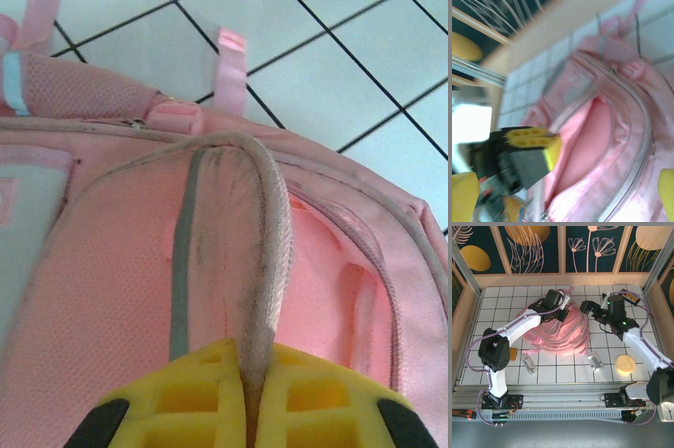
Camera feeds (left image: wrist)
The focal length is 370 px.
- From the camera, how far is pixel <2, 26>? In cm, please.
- That's 31.0 centimeters.
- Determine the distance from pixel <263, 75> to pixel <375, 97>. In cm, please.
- Close to 9.9 centimeters.
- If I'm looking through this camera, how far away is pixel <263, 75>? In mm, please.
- Roughly 313 millimeters.
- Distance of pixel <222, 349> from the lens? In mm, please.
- The depth is 84 millimeters.
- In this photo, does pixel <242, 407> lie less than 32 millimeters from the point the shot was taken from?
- no
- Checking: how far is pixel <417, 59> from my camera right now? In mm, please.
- About 329 millimeters from the camera.
